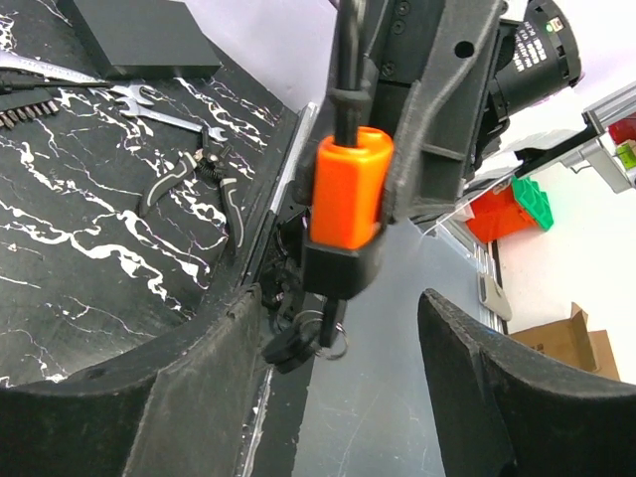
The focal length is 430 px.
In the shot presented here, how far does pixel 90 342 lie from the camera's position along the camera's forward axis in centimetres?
36.7

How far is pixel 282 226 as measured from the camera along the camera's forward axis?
55.4 centimetres

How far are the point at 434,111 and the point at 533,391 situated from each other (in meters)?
0.106

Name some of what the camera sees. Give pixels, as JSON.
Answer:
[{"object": "key", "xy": [298, 343]}]

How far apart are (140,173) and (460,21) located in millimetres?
389

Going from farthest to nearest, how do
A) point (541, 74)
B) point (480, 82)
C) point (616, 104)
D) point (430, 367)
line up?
point (616, 104) → point (541, 74) → point (480, 82) → point (430, 367)

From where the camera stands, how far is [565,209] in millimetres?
2809

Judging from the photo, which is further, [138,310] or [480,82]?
[138,310]

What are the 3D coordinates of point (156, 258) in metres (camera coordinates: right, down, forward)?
(-0.160, 0.020, 0.437)

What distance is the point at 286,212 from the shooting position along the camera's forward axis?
22.98 inches

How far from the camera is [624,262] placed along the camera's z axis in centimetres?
228.7

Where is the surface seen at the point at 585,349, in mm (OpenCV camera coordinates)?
(1263, 522, 1931)

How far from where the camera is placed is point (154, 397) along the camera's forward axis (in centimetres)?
6.7

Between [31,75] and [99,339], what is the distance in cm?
26.4

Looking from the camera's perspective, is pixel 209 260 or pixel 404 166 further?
pixel 209 260

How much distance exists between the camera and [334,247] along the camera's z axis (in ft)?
0.385

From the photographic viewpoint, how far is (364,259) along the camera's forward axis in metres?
0.119

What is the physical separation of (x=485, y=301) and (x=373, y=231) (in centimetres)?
82.8
